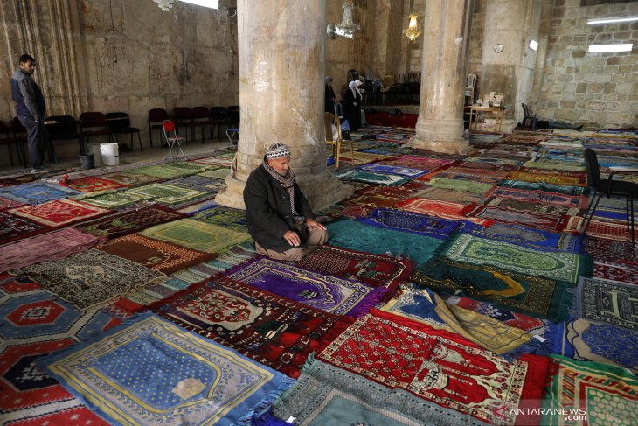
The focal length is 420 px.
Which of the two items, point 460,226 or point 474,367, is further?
point 460,226

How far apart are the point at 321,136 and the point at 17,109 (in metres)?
4.92

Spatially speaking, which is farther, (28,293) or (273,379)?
(28,293)

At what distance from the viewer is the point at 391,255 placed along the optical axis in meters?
3.80

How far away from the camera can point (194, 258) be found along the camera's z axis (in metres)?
3.67

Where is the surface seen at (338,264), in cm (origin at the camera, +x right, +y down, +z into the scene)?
(17, 44, 361)

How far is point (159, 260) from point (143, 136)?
265 inches

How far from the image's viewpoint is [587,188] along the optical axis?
20.7 ft

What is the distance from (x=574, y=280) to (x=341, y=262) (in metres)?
1.85

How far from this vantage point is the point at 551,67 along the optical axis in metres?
15.2

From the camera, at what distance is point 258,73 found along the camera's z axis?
4738mm

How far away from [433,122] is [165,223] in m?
6.79

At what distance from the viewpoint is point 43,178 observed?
6.50m

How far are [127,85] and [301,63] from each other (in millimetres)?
5727

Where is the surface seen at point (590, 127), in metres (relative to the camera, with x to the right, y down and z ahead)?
(9.45, -2.98, 14.80)

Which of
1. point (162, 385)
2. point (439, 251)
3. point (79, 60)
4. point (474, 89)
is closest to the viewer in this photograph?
point (162, 385)

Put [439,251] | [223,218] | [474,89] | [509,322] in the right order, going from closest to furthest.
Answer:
[509,322]
[439,251]
[223,218]
[474,89]

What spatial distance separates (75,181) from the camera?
628 cm

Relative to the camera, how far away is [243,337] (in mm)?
2580

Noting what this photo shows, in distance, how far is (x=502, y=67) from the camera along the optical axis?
12578 mm

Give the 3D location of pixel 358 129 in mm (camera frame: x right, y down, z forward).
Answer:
(1255, -2649, 13406)

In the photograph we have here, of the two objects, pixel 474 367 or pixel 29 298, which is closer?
pixel 474 367

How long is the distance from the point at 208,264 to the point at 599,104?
1590 centimetres
